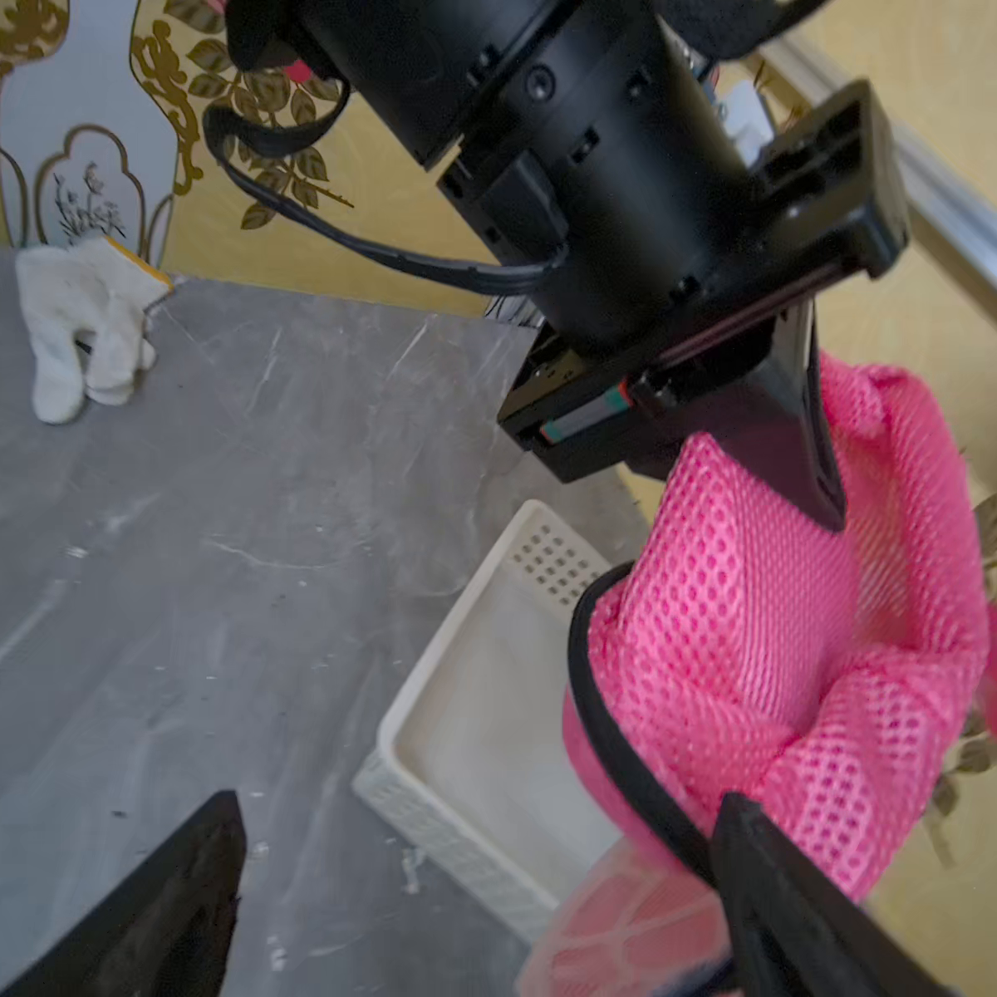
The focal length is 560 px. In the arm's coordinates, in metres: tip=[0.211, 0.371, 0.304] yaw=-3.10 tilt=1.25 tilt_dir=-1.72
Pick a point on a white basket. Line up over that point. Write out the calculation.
White basket: pixel (467, 777)
Where the gripper would land: (178, 968)
Error right in the picture: about 0.167 m
Error up in the picture: about 0.114 m
Picture right, in the arm's axes = (cos(yaw), sin(yaw)) = (cos(-3.10), sin(-3.10)) = (-0.999, -0.042)
Picture up, in the arm's axes = (-sin(yaw), cos(yaw)) = (0.042, -0.999)
Move = error right * picture right + error up * picture up = 0.167 * (-0.999, -0.042) + 0.114 * (0.042, -0.999) = (-0.162, -0.121) m
Target = tip + move = (0.211, 0.371) + (-0.162, -0.121) = (0.049, 0.250) m
Length of the move = sqrt((-0.162)^2 + (-0.121)^2) = 0.202 m
Lined up to begin with (within 0.02 m)? 0.202 >= 0.02, so no
